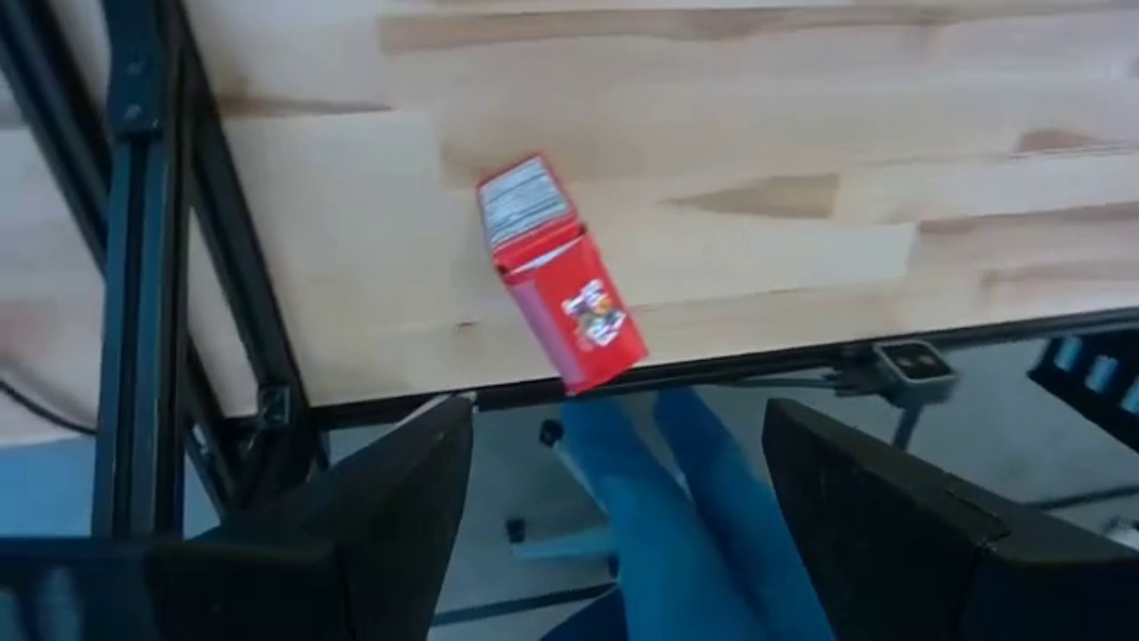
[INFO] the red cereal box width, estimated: 4 cm
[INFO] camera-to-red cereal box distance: 23 cm
